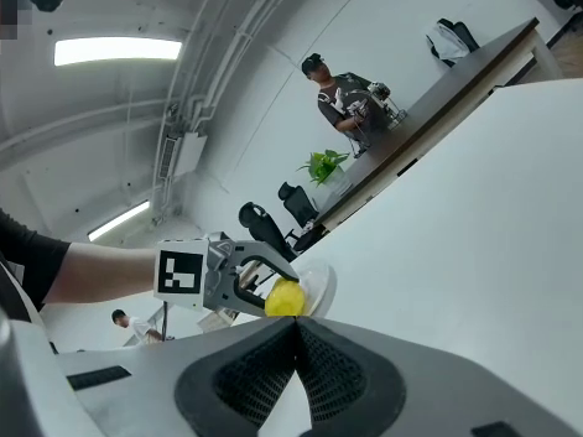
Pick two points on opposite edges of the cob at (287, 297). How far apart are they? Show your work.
Physical span ≈ 4.7 cm
Endpoints: (267, 297), (303, 297)
Span in the image = 303 - 267 = 36 px
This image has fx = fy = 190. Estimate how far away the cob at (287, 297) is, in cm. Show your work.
Distance = focal length × physical span / span in the image = 190 × 4.7 / 36 = 24.8 cm
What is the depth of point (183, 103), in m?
2.395
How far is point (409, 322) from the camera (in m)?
0.122
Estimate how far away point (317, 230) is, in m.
2.553
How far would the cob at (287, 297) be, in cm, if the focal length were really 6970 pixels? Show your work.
Distance = focal length × physical span / span in the image = 6970 × 4.7 / 36 = 910.0 cm
